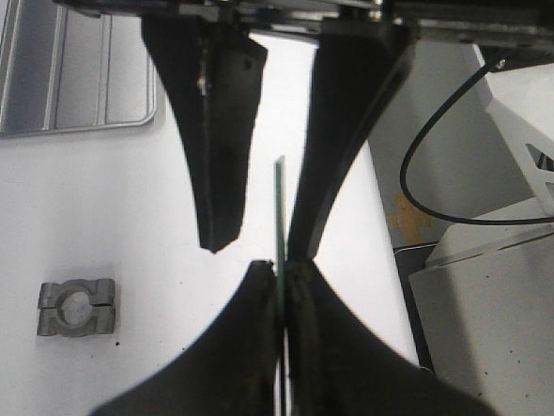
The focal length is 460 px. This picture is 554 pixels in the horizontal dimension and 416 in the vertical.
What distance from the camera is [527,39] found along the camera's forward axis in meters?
0.117

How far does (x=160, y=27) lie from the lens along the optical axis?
122mm

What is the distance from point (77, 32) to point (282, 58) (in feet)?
0.654

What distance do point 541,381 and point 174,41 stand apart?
2.233ft

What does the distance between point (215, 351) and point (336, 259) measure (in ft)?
0.936

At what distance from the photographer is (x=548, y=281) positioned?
602 mm

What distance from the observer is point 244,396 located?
0.062 meters

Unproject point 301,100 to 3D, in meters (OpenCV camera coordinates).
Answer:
(0.022, -0.097, 0.411)

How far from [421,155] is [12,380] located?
43.00 inches

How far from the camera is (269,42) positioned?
435mm

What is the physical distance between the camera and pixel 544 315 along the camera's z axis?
2.001 ft

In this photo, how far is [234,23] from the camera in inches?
4.94

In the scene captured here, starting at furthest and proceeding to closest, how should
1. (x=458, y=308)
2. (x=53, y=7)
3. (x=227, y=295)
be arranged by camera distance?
1. (x=458, y=308)
2. (x=53, y=7)
3. (x=227, y=295)

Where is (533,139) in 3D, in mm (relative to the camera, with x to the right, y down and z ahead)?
(236, -63, 423)

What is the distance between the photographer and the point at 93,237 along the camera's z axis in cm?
37.0

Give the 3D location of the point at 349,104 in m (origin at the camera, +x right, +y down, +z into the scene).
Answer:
(0.018, -0.026, 0.115)

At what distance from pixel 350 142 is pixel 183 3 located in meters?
0.056

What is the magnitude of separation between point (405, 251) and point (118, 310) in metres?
0.781

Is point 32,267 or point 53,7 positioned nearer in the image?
point 32,267

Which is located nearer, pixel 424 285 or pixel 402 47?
pixel 402 47

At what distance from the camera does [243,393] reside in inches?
2.48

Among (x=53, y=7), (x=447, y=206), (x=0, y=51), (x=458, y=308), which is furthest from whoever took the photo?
(x=447, y=206)

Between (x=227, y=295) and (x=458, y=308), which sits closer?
(x=227, y=295)
